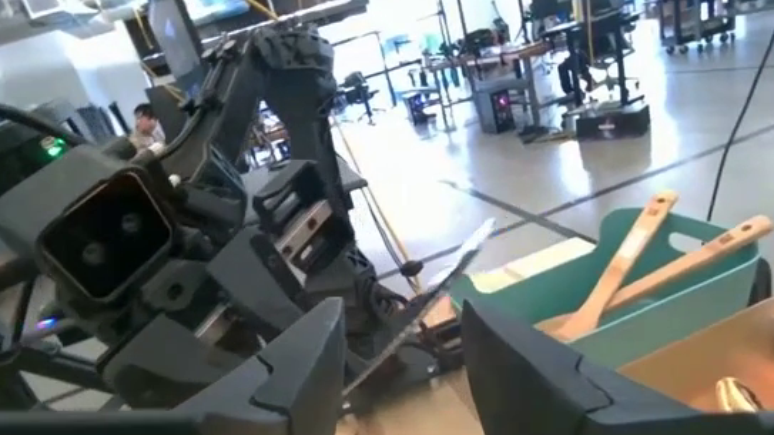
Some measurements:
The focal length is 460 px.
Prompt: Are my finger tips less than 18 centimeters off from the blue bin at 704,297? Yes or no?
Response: No.

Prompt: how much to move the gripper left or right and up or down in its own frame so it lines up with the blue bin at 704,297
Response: Right 28.2 centimeters and down 13.4 centimeters.

